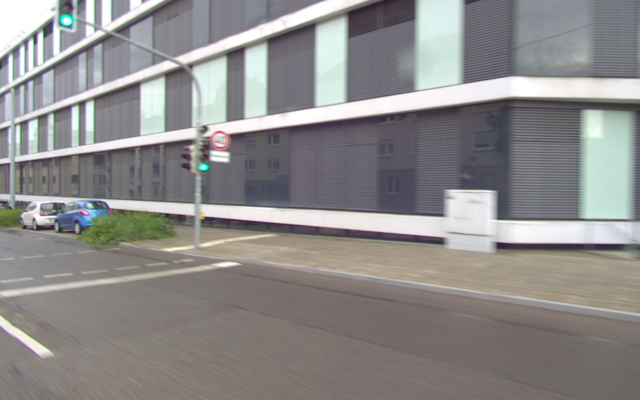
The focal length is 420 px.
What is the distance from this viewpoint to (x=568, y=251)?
427 inches

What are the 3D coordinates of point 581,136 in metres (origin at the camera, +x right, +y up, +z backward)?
(6.85, 1.62, -10.94)

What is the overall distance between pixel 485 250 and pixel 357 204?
15.3 ft

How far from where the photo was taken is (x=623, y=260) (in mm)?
9480

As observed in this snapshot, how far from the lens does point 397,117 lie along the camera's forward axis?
12872 mm

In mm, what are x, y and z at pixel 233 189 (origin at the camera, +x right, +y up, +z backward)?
(-3827, 455, -18349)

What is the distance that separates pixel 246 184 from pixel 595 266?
41.9ft

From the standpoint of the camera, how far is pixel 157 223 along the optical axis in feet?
52.1

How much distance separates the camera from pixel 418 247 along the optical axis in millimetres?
11934

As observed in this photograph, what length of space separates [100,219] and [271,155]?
854cm

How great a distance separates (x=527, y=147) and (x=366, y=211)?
504 centimetres

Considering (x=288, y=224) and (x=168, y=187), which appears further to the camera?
(x=168, y=187)

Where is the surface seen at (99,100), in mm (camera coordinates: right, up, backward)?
(-14735, 6484, -27696)

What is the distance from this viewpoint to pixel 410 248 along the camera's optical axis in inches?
458

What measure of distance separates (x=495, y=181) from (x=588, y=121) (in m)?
2.84

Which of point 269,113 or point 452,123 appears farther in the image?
point 269,113

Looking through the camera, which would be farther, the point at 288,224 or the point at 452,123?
the point at 288,224

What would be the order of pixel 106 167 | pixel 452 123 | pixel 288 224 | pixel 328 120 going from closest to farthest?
pixel 452 123, pixel 328 120, pixel 288 224, pixel 106 167

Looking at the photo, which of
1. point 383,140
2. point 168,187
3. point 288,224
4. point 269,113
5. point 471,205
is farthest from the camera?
point 168,187

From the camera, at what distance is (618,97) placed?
34.2 ft

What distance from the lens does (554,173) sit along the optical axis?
429 inches

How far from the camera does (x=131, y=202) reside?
24916mm

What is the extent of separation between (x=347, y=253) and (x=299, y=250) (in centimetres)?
149
